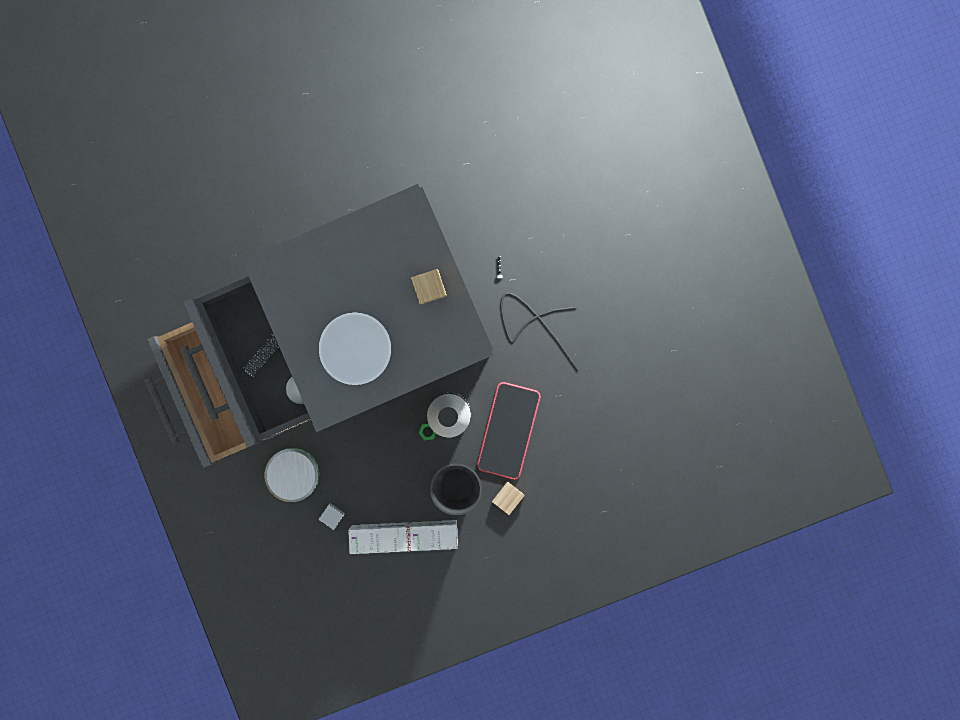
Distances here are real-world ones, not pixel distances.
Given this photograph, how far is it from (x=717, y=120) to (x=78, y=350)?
153.2 centimetres

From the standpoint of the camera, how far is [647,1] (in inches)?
123.92

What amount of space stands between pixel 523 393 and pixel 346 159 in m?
0.471

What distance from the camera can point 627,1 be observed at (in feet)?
10.327

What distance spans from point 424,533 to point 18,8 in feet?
3.492

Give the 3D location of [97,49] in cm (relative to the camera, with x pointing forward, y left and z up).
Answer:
(314.8, 61.4, 49.8)

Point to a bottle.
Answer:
[449, 415]

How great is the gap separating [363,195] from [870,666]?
159.3 centimetres

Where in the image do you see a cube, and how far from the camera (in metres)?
(428, 286), 2.517 metres

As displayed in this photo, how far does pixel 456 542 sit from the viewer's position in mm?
3066

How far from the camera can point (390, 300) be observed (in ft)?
8.378

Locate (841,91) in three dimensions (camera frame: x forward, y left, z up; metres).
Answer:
(4.019, -0.741, 0.550)

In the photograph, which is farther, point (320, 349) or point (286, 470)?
point (286, 470)

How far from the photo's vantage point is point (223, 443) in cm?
301.9

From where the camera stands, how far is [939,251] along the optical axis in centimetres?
402.0

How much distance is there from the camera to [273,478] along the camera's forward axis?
3.115 metres

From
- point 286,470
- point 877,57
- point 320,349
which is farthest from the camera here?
point 877,57

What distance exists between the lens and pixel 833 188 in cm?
402.0

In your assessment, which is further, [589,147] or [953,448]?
[953,448]
